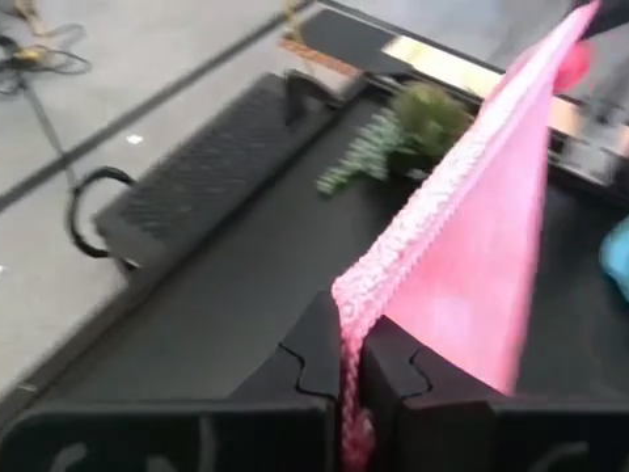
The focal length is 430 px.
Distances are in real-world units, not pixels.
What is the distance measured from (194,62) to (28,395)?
2047 mm

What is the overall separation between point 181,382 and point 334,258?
0.194m

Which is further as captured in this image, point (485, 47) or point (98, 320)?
point (485, 47)

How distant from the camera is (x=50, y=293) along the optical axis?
128.1cm

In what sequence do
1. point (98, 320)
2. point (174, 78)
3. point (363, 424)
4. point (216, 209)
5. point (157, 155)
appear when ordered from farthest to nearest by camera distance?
point (174, 78) → point (157, 155) → point (216, 209) → point (98, 320) → point (363, 424)

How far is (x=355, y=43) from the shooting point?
2.310 m

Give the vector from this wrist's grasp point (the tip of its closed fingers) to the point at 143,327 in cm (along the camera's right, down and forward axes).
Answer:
(-16.7, 6.6, 28.2)

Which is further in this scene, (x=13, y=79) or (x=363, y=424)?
(x=13, y=79)

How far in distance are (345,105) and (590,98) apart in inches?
14.66

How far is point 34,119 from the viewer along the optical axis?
174.5 cm

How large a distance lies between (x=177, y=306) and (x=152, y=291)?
0.028m

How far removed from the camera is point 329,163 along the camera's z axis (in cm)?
53.7

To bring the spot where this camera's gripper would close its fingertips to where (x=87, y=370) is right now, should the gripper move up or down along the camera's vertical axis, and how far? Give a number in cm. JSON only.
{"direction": "down", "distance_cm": 9.8}

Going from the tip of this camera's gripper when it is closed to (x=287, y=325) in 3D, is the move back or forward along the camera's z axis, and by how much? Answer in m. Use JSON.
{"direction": "forward", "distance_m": 0.294}

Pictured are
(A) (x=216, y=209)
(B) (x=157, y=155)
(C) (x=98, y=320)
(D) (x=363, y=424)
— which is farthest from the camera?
(B) (x=157, y=155)

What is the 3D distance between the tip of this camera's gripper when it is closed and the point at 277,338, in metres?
0.298

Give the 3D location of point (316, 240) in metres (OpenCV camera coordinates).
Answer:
(0.002, 0.005, 0.466)

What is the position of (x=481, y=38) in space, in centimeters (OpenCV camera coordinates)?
(95.3, -112.8, 245.2)

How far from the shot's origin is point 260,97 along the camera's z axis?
101.7 centimetres

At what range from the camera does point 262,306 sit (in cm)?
41.4

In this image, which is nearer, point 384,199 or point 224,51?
point 384,199

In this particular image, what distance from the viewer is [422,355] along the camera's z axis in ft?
0.233

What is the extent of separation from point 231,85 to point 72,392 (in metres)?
1.856

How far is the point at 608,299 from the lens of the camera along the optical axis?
45.0 centimetres

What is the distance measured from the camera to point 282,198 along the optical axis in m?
0.497

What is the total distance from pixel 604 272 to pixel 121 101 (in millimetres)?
1940

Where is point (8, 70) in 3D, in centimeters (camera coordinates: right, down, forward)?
(-142.9, -77.4, 191.3)
